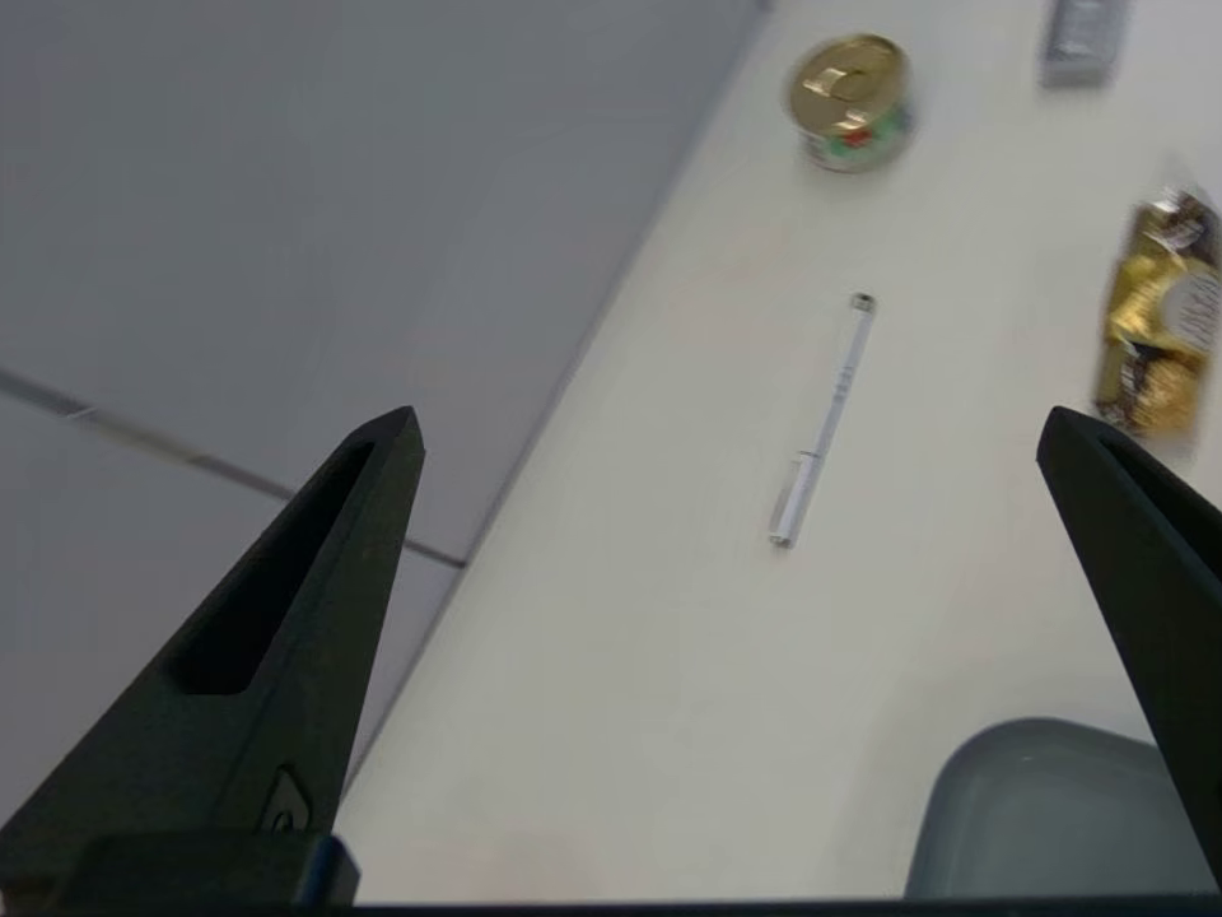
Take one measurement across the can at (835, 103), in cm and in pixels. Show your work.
Real span: about 6.5 cm
Opposite edges: (786, 106), (908, 101)
Span in pixels = sqrt((908 - 786)^2 + (106 - 101)^2) = 122 px
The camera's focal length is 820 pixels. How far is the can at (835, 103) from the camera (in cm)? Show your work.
Distance = focal length * real span / span in pixels = 820 * 6.5 / 122 = 43.7 cm
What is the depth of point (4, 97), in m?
0.244
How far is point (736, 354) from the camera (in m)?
0.452
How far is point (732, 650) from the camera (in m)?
0.394
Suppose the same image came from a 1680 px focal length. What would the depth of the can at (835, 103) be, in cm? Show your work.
Distance = focal length * real span / span in pixels = 1680 * 6.5 / 122 = 89.5 cm
